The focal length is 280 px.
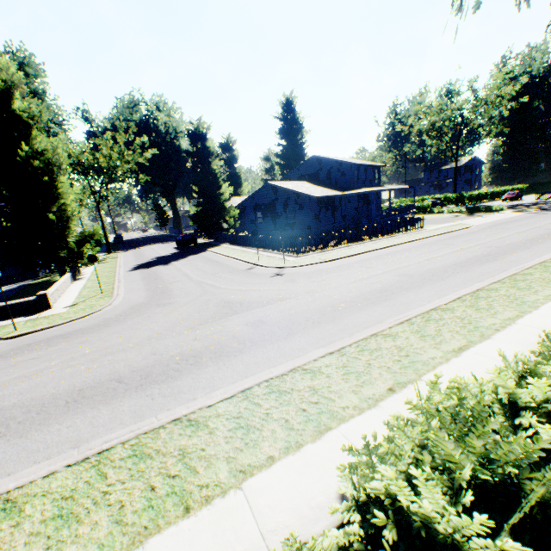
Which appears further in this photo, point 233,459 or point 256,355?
point 256,355

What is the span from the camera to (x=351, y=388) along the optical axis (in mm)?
5617

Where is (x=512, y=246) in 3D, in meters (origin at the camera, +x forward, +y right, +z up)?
(16.33, 14.06, 1.71)

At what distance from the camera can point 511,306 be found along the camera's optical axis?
8.45 m

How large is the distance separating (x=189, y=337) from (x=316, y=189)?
26.9m

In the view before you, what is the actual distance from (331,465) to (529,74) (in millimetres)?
108205

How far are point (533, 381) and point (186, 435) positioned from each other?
5.18 m

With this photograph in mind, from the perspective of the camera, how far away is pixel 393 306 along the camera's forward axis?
970 centimetres

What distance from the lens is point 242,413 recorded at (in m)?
5.28

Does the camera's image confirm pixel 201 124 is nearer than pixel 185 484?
No

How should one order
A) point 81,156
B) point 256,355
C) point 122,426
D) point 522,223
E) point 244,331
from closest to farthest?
point 122,426 < point 256,355 < point 244,331 < point 522,223 < point 81,156

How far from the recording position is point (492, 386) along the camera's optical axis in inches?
146

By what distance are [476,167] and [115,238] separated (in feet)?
299

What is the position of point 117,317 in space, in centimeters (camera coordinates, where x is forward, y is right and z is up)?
(1190, -682, -180)

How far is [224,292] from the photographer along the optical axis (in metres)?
13.8

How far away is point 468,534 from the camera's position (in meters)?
2.20

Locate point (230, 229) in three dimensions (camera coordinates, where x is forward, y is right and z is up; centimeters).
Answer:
(3834, -629, 641)

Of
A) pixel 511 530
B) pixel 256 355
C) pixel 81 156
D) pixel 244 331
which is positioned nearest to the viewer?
pixel 511 530

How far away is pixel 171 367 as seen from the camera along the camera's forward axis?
7.43 m

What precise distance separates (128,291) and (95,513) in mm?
14281

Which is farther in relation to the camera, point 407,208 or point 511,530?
point 407,208

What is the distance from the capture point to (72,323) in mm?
11789

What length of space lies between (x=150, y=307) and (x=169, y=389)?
7.11m
